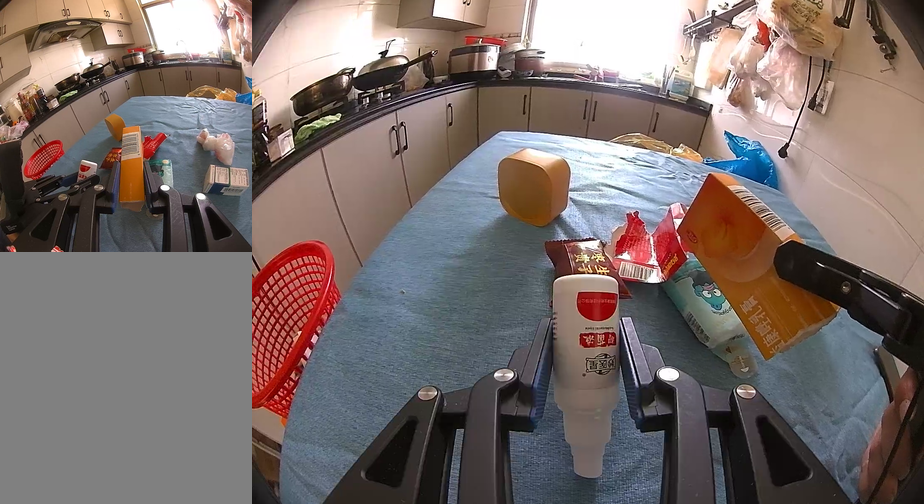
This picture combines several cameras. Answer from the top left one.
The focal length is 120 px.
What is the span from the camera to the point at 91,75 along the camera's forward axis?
132.7cm

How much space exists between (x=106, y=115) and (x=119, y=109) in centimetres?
79.8

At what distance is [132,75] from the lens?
1537 millimetres

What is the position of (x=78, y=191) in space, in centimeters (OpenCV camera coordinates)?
(-6.3, 8.5, 13.0)

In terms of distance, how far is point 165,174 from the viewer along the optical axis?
0.173 metres

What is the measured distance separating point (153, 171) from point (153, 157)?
51 mm

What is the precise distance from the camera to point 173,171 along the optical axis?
7.68 inches

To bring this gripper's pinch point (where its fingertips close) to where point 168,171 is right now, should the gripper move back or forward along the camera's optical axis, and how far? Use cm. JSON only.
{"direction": "forward", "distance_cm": 5.1}

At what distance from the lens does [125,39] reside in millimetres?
1652

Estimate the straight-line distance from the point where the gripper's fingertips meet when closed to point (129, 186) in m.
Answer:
0.034

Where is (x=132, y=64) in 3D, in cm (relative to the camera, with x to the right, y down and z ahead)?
(8.7, -90.9, 159.5)

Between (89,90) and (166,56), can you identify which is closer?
(89,90)

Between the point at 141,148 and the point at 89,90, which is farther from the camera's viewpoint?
the point at 89,90

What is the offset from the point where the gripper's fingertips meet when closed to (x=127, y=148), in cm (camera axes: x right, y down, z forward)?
(-0.3, -2.0, 0.5)

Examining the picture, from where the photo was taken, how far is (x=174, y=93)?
4.905ft

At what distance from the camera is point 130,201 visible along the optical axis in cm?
8.4

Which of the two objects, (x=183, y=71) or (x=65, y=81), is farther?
(x=183, y=71)

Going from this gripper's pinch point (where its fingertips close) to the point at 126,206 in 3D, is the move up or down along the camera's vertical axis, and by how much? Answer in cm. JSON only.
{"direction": "down", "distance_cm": 2.5}

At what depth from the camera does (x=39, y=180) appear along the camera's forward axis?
0.513 ft

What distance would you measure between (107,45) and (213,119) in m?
1.745

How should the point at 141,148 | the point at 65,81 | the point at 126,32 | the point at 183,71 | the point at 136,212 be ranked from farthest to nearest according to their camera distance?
the point at 126,32 → the point at 183,71 → the point at 65,81 → the point at 136,212 → the point at 141,148

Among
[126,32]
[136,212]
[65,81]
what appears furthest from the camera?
[126,32]

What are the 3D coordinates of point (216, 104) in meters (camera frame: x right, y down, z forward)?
(0.334, -0.086, 0.344)

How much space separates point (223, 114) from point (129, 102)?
40.8 cm

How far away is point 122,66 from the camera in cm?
187.0

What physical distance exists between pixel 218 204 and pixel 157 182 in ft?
0.463

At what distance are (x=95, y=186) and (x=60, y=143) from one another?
16.30 inches
